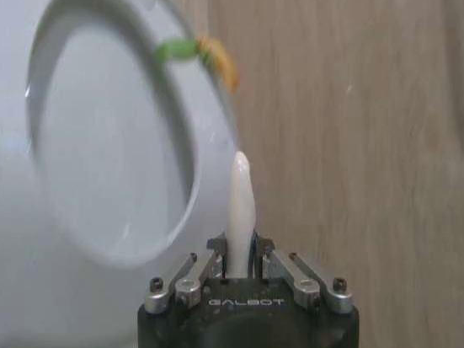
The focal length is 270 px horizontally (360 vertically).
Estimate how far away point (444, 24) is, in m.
0.489
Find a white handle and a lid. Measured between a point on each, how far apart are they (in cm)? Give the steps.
White handle: at (241, 195), depth: about 19.2 cm
Lid: at (8, 174), depth: about 22.8 cm
Offset across the image: about 19.7 cm
Depth offset = 22.8 - 19.2 = 3.6 cm
Distance = sqrt(offset across the image^2 + depth offset^2) = sqrt(19.7^2 + 3.6^2) = 20.0 cm
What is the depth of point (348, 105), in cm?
60.8
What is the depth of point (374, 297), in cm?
55.2
